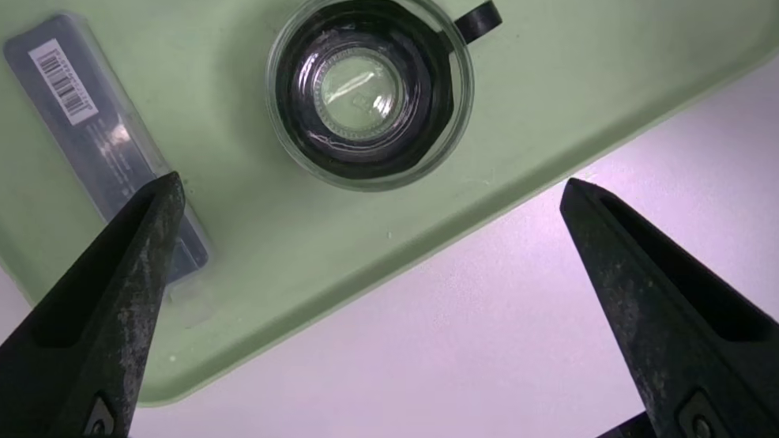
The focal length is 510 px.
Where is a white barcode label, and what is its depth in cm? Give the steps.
Location: (50, 59)
Edge pixels: (42, 45), (85, 119)
Size in the image = sqrt((85 - 42)^2 + (119 - 45)^2) = 86 px
True size ≈ 3.4 cm
Distance = focal length * true size / size in the image = 510 * 3.4 / 86 = 20.2 cm
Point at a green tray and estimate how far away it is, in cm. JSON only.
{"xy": [650, 8], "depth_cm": 23.4}
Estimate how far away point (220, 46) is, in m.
0.227
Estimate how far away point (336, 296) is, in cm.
24.8
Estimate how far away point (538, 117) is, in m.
0.240
